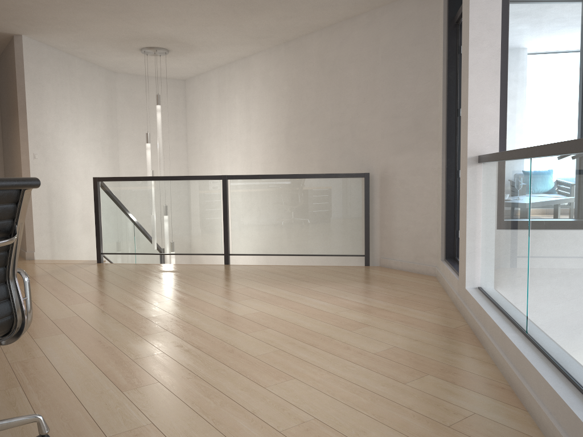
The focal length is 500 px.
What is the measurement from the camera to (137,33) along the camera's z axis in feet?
19.7

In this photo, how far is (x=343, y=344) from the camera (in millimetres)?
2938

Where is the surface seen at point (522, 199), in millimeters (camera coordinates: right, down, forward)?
(1138, -94, 2482)

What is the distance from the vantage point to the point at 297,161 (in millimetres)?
6475

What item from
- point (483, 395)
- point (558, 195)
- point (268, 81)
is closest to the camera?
point (558, 195)

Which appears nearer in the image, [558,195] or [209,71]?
[558,195]

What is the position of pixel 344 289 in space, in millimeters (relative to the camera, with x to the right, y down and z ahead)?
(459, 611, 4355)

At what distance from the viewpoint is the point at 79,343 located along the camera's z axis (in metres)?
3.02

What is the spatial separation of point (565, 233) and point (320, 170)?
4.28 meters

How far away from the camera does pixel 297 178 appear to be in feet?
18.0

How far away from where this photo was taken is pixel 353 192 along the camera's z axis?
5.41 metres

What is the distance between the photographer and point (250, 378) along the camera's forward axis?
246 centimetres

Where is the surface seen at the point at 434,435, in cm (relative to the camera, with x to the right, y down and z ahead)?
(54, 82, 190)

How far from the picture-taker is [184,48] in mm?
6747

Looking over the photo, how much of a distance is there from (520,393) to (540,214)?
786 millimetres

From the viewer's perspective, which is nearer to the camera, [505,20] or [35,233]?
[505,20]

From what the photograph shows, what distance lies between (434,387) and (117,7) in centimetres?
467

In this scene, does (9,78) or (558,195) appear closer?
(558,195)

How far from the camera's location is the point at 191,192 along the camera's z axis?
18.6ft

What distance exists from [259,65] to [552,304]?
5.74 m

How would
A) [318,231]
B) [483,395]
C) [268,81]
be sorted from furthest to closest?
[268,81] > [318,231] > [483,395]

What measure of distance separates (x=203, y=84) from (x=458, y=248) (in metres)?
5.50

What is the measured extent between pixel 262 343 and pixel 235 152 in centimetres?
508
